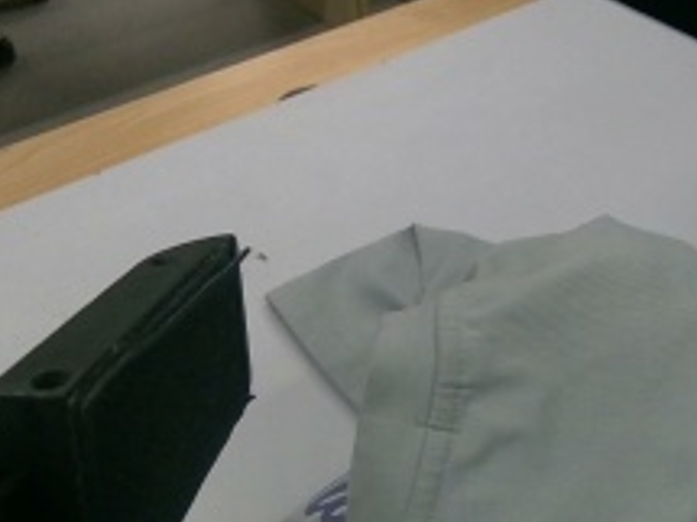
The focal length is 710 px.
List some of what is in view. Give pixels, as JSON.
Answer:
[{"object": "cloth", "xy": [575, 406]}]

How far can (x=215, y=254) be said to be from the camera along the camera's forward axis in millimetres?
94

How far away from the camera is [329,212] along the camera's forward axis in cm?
38.6

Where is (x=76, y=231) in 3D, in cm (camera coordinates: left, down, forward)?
(13.9, -1.6, 39.6)

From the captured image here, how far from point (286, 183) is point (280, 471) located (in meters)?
0.176

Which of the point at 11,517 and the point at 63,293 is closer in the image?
the point at 11,517

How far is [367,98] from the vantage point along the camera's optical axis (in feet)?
1.510

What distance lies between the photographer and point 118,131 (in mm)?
498

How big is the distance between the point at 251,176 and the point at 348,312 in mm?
124

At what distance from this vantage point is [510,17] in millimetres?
523

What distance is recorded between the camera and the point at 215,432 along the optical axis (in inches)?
3.64

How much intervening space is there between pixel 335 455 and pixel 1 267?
0.676 ft

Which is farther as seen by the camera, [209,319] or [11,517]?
[209,319]

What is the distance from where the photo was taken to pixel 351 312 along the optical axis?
12.93 inches

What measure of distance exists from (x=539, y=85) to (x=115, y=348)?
42.8 cm

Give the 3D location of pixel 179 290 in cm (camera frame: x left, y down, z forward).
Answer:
(1.9, 0.3, 8.5)

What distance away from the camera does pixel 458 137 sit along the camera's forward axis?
422mm

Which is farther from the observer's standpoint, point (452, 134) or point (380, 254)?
point (452, 134)
